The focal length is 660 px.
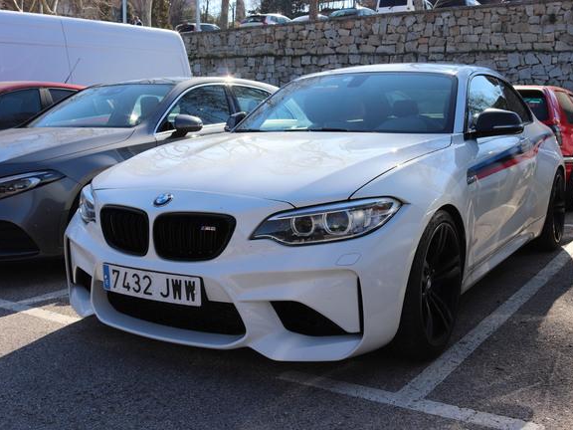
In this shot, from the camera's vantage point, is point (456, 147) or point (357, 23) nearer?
point (456, 147)

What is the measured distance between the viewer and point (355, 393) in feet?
9.34

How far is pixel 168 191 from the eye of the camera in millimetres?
3019

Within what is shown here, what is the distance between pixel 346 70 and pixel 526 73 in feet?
59.5

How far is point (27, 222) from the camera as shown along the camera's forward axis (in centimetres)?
455

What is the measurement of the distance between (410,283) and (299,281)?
1.75ft

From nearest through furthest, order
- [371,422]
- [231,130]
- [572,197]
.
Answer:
[371,422], [231,130], [572,197]

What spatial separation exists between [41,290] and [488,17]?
2007cm

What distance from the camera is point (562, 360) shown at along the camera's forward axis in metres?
3.19

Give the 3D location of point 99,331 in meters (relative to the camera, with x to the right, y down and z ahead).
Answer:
(-1.02, 0.64, 3.62)

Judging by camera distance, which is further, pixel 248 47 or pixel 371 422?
pixel 248 47

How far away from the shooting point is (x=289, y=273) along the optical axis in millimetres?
2676

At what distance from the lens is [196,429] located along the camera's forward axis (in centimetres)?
256

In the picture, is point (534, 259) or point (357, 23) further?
point (357, 23)

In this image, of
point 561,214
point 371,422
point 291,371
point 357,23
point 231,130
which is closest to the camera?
point 371,422

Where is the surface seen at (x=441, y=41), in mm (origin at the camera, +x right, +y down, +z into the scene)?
(5280, -5925, 22368)

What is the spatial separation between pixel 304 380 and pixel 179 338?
0.60 meters

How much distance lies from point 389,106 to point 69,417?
2.54 metres

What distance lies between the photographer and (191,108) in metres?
6.04

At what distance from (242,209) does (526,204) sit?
253 centimetres

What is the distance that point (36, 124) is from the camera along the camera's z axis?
6023 millimetres

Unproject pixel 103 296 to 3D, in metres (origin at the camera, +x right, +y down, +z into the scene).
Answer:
(-0.90, 0.40, 3.24)

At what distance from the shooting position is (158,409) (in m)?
2.72
